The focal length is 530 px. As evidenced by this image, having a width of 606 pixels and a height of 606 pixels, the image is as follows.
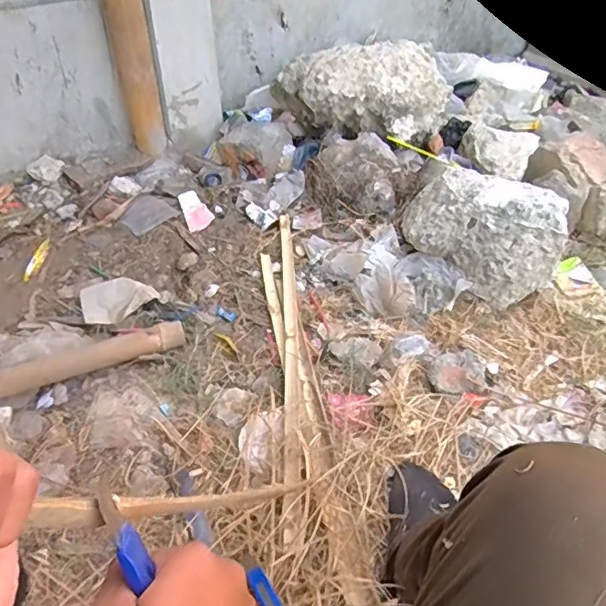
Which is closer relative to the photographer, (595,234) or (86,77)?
(595,234)

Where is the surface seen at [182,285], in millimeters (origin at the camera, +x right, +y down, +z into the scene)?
(-270, -38, 1184)

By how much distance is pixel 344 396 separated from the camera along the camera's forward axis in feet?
3.14

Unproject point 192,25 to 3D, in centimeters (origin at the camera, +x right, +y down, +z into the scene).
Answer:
(-28.6, -71.8, 136.7)

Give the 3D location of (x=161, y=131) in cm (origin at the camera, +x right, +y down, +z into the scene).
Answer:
(-39.9, -48.4, 149.3)

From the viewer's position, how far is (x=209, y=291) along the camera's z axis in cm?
112.0

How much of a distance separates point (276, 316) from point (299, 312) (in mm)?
52

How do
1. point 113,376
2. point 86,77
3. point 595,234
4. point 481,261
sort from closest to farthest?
point 113,376
point 481,261
point 595,234
point 86,77

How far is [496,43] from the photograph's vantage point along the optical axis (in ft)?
6.27

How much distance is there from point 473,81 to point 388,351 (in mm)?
1020

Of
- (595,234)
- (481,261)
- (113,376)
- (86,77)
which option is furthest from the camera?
(86,77)

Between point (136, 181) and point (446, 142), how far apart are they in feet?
2.81

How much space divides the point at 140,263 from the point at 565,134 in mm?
1136

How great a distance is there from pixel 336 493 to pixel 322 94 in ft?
3.29

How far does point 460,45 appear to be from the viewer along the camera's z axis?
1.87m

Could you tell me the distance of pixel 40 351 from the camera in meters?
1.00

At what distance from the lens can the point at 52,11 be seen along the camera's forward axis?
1.26m

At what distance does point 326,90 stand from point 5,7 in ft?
2.51

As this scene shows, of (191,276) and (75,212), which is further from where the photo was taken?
(75,212)

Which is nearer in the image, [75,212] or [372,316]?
[372,316]

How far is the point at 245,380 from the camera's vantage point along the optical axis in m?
0.97

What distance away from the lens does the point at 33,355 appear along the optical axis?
3.273 feet

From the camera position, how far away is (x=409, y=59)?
4.485ft
